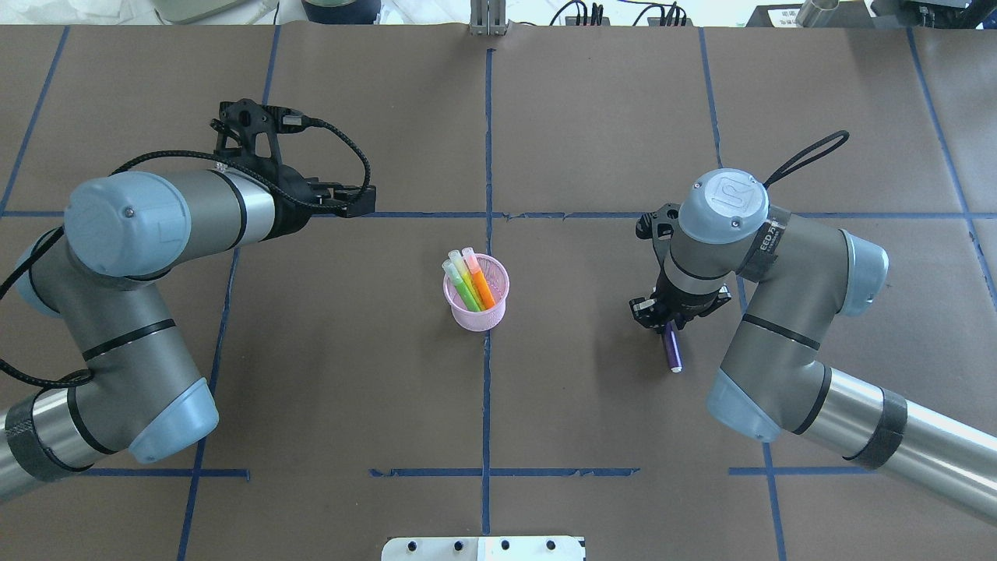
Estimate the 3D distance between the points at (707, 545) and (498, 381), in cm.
35.5
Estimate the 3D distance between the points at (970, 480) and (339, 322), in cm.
75.3
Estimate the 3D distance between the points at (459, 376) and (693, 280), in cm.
36.4
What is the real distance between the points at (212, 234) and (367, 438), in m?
0.413
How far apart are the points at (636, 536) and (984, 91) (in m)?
1.016
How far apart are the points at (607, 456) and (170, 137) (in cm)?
89.1
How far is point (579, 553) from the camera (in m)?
0.708
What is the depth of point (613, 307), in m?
0.838
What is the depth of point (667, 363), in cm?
81.1
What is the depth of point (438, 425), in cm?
78.0
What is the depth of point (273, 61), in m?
1.001
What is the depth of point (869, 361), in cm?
81.9
